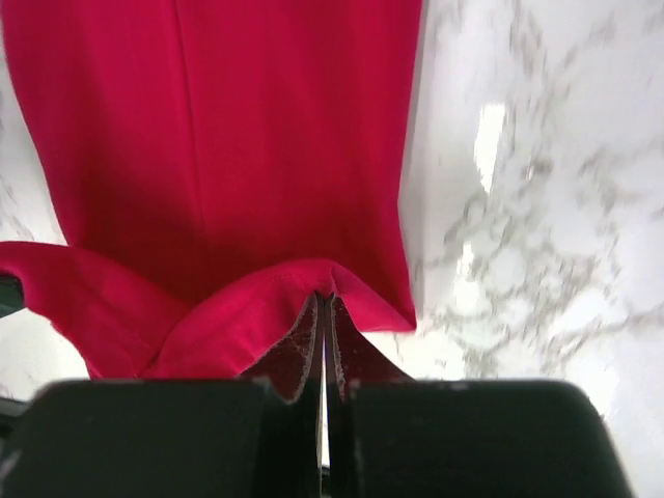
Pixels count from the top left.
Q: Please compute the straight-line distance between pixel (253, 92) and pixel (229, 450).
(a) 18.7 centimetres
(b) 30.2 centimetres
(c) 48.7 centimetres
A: a
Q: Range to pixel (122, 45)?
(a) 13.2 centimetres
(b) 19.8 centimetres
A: b
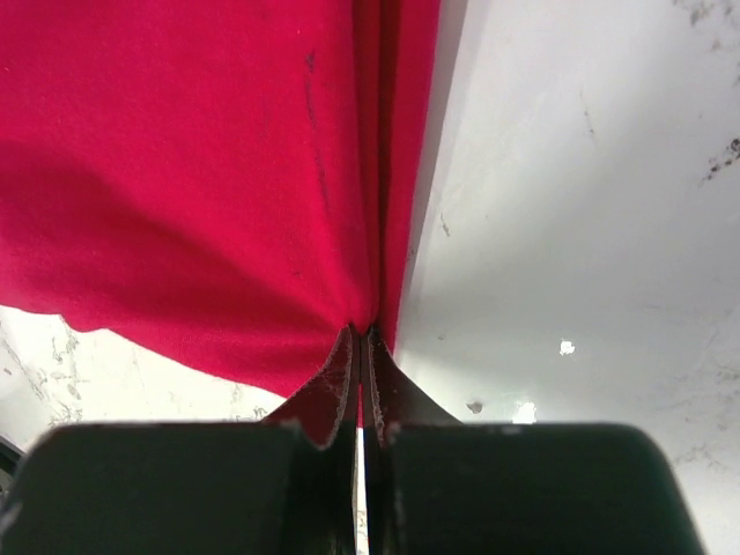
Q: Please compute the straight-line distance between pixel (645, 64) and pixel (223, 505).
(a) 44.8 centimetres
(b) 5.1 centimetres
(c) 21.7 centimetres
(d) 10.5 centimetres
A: d
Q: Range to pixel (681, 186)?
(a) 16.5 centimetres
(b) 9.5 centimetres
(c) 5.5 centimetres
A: b
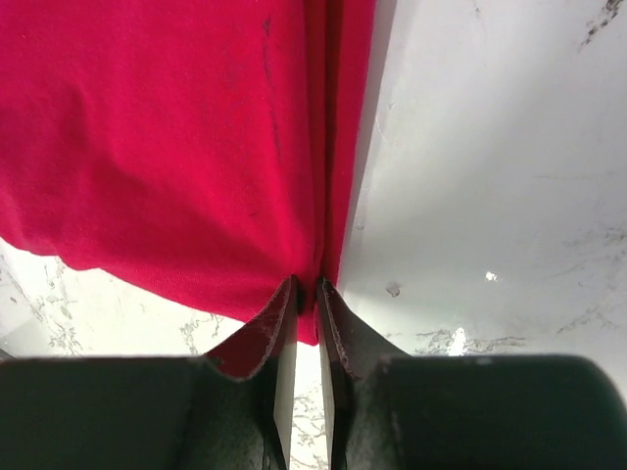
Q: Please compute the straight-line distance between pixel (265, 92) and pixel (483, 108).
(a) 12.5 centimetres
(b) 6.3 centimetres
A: b
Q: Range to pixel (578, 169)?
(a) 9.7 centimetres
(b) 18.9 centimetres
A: a
